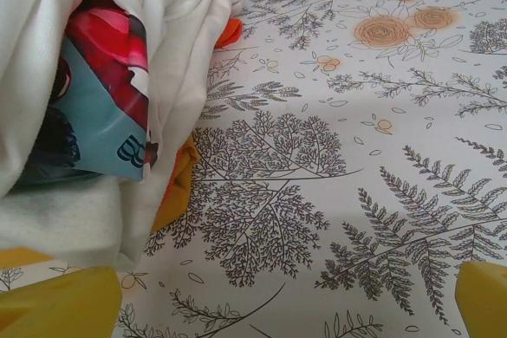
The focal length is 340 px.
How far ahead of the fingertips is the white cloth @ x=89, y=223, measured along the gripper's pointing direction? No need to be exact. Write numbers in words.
Two centimetres
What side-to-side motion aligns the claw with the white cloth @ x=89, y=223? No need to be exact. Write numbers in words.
Six centimetres left
